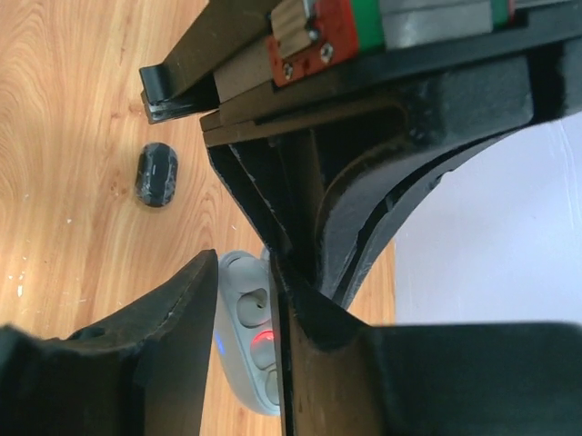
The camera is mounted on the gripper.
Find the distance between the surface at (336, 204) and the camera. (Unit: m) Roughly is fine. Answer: About 0.08 meters.
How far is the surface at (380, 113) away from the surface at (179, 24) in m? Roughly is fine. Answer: About 0.46 meters.
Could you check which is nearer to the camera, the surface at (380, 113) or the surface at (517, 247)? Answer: The surface at (380, 113).
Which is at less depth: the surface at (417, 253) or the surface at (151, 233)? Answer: The surface at (151, 233).
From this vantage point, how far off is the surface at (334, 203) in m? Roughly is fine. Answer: About 0.08 meters.
